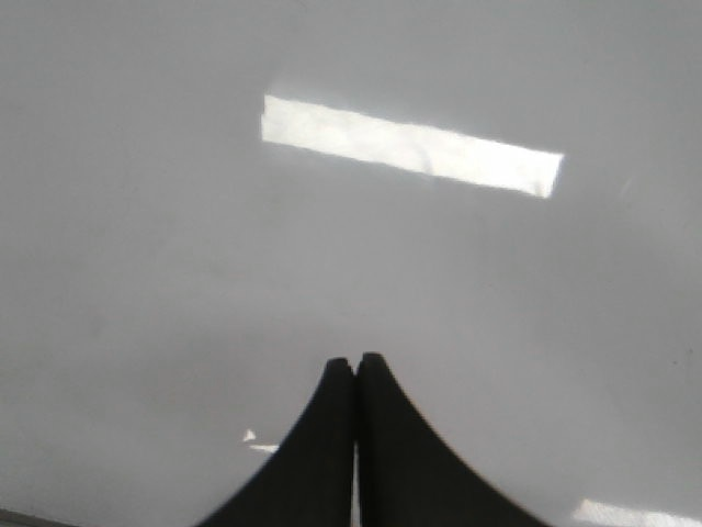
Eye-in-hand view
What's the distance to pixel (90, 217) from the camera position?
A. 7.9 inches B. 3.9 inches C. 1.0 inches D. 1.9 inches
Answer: A
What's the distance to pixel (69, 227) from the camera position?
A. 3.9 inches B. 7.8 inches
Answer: B
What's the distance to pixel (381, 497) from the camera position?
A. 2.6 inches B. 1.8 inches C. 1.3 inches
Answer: A
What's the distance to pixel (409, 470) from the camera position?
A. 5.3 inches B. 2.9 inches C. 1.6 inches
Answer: B
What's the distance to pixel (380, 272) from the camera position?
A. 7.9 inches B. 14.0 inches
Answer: A
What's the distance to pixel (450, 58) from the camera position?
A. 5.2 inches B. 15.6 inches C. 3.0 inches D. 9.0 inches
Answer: D
